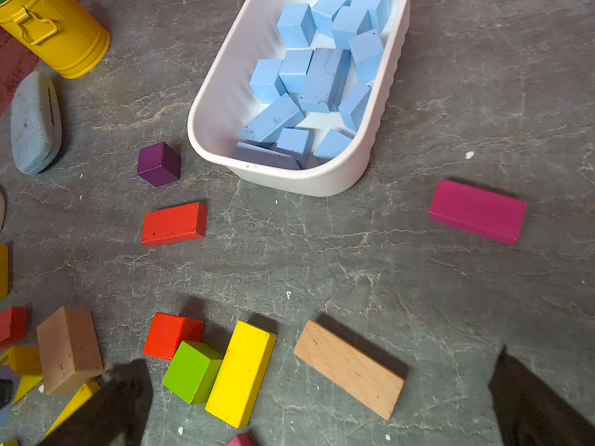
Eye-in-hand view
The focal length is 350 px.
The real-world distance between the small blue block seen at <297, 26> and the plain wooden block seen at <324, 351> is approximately 29.4 centimeters.
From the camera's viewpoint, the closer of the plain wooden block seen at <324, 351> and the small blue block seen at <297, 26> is the plain wooden block.
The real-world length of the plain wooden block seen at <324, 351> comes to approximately 7.4 centimeters.
